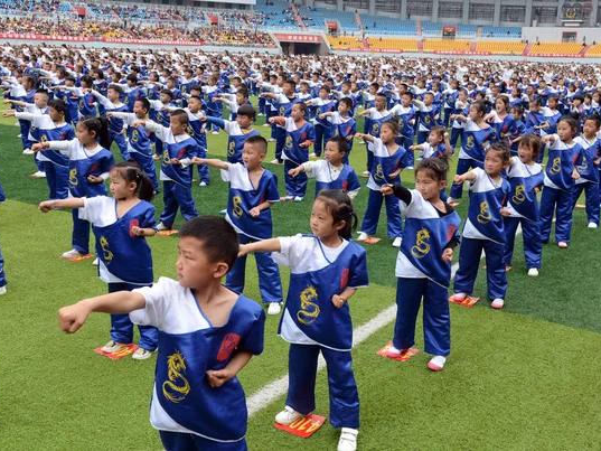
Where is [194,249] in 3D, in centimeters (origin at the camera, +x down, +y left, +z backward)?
(10, 44, -245)

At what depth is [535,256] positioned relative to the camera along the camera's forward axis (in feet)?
24.0

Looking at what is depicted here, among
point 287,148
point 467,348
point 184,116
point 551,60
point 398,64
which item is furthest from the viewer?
point 551,60

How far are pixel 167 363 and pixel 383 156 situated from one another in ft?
19.4

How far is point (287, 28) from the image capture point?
183ft

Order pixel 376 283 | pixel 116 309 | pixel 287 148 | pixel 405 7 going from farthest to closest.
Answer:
pixel 405 7, pixel 287 148, pixel 376 283, pixel 116 309

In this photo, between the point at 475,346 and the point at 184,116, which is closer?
the point at 475,346

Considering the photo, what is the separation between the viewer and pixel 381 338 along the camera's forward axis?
5.42 m

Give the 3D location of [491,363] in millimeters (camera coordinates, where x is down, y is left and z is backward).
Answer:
(1173, -1631, -5046)

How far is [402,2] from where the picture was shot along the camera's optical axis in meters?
66.3

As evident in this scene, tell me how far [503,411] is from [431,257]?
1232 mm

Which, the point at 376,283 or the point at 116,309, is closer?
the point at 116,309

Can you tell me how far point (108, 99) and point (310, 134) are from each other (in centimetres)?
453

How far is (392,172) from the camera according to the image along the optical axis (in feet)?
26.4

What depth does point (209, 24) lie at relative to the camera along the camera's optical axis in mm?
53242

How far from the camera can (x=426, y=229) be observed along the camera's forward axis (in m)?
4.64

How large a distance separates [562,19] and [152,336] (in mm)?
67410

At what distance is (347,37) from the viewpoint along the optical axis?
189 ft

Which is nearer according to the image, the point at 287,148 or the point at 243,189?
the point at 243,189

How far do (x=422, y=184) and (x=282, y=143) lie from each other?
932 cm

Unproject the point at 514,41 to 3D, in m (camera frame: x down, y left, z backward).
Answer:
(-18.22, -21.22, -58.78)

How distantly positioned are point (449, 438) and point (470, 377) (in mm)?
934

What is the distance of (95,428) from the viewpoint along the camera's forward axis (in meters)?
4.01
